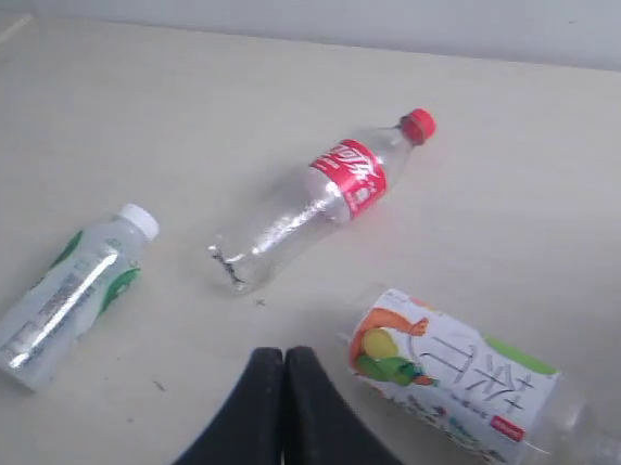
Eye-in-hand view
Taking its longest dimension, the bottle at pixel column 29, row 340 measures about 0.174 m.
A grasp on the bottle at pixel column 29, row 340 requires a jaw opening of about 0.054 m.
